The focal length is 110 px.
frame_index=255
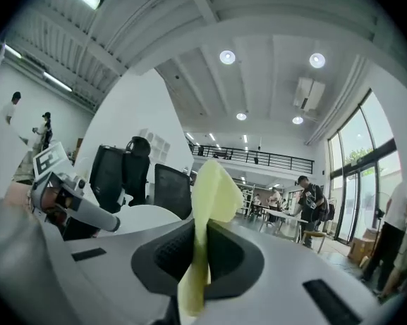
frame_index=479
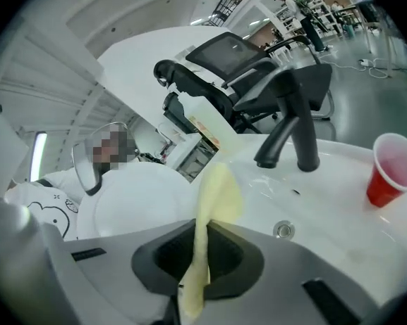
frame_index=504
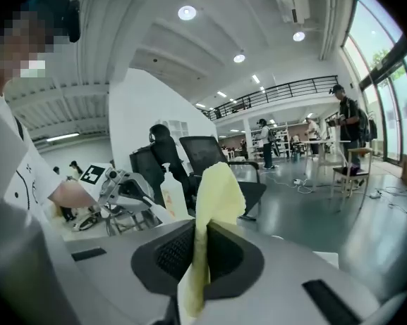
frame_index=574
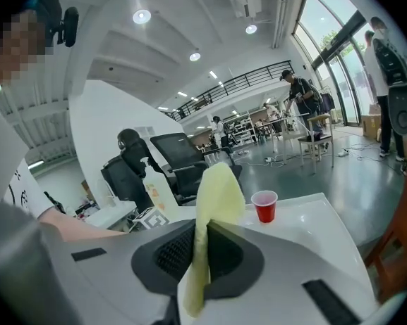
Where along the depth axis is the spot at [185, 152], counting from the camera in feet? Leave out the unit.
3.5
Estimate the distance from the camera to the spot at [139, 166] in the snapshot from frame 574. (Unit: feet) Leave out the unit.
3.3
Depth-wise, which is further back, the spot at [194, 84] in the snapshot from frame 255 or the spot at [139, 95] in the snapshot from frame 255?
spot at [194, 84] in the snapshot from frame 255
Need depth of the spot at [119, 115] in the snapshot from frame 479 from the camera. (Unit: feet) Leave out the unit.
9.5
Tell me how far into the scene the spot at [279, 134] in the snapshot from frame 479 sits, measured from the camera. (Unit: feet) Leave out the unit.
0.4
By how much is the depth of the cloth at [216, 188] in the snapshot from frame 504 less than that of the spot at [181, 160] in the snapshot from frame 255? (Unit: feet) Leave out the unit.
13.2
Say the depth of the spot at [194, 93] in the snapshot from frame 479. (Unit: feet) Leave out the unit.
2.8
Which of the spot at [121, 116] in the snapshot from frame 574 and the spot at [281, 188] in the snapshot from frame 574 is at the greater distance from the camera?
spot at [121, 116] in the snapshot from frame 574
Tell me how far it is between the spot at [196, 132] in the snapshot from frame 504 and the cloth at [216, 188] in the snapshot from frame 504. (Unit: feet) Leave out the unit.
12.4
